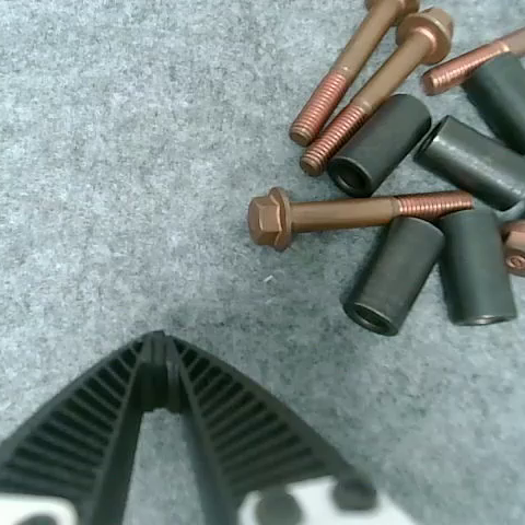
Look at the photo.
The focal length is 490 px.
What distance separates the sleeve at (394, 275) from the camera? Reply in plain English. The sleeve at (394, 275) appears at a camera distance of 0.147 m.
Estimate the physical length of the sleeve at (394, 275) from the picture. Reply in plain English. Based on the photo, the length of the sleeve at (394, 275) is estimated at 0.037 m.
Straight-line distance, the sleeve at (394, 275) to the hex-head bolt at (356, 211)? Reply in plain English. The distance separating the sleeve at (394, 275) and the hex-head bolt at (356, 211) is roughly 0.024 m.
please estimate depth for the hex-head bolt at (356, 211)
Reply in plain English. The distance between the lens and the hex-head bolt at (356, 211) is 0.158 m.
